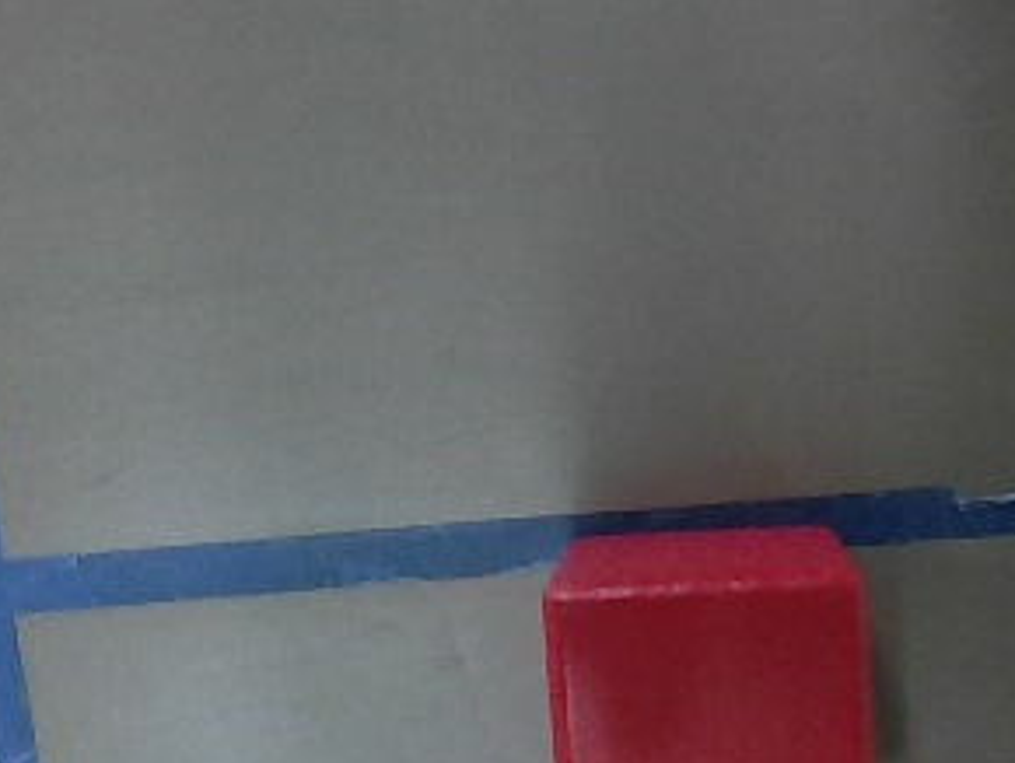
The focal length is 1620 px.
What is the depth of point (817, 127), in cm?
27.9
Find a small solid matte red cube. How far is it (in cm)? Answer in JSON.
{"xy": [712, 652], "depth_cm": 24.5}
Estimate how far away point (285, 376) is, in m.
0.284
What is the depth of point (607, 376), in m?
0.286
